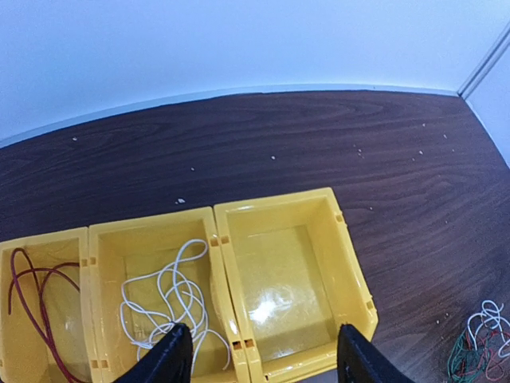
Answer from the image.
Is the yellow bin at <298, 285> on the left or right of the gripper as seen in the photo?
right
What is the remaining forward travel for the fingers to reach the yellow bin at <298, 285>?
16.4 cm
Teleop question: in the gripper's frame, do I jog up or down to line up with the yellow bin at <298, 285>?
down
